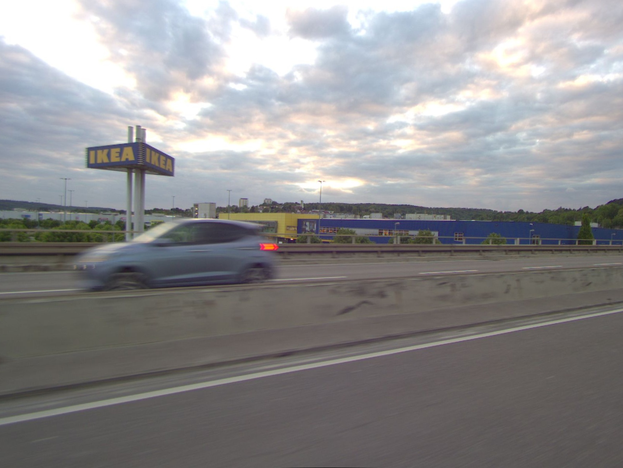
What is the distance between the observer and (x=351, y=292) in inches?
240

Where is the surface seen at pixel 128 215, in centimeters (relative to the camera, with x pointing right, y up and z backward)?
(-2802, 267, -6050)

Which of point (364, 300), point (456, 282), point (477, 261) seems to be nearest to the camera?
point (364, 300)

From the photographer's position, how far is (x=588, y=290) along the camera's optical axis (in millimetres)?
9503

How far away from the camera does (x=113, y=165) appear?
195 ft

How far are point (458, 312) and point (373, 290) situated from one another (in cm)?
178

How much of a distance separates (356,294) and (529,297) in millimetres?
4618

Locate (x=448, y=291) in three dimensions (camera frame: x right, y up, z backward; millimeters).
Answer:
(2597, -1050, -7115)

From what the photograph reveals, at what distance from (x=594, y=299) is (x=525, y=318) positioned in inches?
124

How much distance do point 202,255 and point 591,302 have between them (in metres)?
8.67

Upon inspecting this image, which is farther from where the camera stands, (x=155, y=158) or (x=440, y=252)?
(x=155, y=158)

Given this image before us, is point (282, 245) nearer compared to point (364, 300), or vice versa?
point (364, 300)

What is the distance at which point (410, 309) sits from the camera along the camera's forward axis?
6.59 m

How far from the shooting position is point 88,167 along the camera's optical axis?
62.6 m

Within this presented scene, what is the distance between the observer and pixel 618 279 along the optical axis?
1036 cm

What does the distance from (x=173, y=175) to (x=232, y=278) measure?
65.2m

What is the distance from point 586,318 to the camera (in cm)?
706

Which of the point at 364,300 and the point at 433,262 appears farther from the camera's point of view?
the point at 433,262

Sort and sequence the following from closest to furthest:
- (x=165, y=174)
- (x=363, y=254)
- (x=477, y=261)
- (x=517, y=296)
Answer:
(x=517, y=296)
(x=363, y=254)
(x=477, y=261)
(x=165, y=174)

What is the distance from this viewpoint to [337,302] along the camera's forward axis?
5929mm

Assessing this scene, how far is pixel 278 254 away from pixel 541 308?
18.2ft

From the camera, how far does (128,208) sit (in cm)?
6048

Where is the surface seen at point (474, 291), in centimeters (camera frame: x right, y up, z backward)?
(324, -110, -744)
